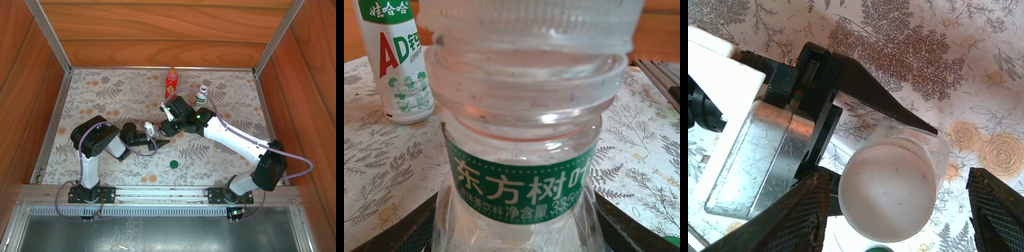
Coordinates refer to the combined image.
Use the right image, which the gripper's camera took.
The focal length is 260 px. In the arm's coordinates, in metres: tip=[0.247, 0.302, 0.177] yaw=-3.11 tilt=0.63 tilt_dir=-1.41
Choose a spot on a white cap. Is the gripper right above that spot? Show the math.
White cap: at (887, 189)
Spot straight below the gripper: (900, 180)
Gap right in the image ≈ -0.005 m
Gap up in the image ≈ -0.004 m
Image right, in the arm's axes = (cos(yaw), sin(yaw)) = (cos(-3.11), sin(-3.11)) = (-1.000, -0.032)
Image up, in the arm's axes = (-sin(yaw), cos(yaw)) = (0.032, -1.000)
Move = gap right × image right + gap up × image up = -0.005 × (-1.000, -0.032) + (-0.004) × (0.032, -1.000) = (0.005, 0.004) m
Target = tip + move = (0.247, 0.302) + (0.005, 0.004) = (0.252, 0.306) m
Distance to move = √(0.005² + 0.004²) = 0.006 m
Lined up (within 0.02 m)? 0.006 < 0.02, so yes
